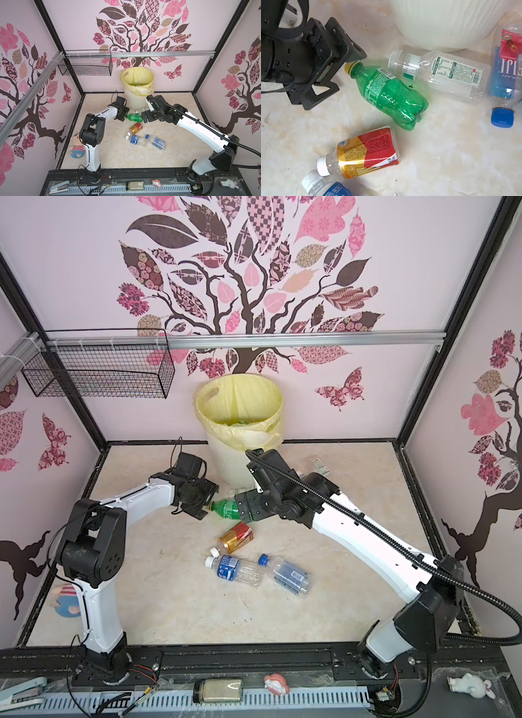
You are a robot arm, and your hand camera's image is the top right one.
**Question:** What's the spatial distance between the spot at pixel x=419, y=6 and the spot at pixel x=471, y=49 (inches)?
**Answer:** 6.1

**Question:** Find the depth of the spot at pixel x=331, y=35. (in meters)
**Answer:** 0.275

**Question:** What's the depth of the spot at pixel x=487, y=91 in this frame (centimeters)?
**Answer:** 36.6

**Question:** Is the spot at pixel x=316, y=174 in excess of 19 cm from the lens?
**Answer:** Yes

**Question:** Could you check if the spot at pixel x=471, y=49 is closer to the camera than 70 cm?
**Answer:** Yes

